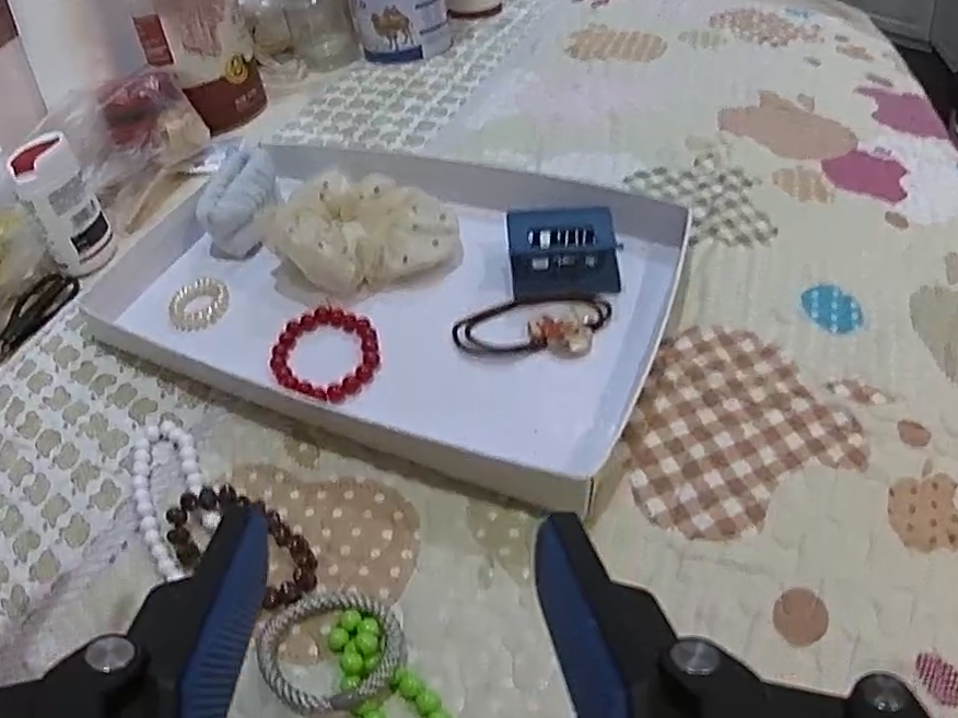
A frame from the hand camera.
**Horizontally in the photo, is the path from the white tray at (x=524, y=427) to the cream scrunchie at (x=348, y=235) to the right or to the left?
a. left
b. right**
a

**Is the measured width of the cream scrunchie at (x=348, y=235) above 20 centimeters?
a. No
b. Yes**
a

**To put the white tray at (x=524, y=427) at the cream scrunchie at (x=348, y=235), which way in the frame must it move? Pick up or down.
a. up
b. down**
a

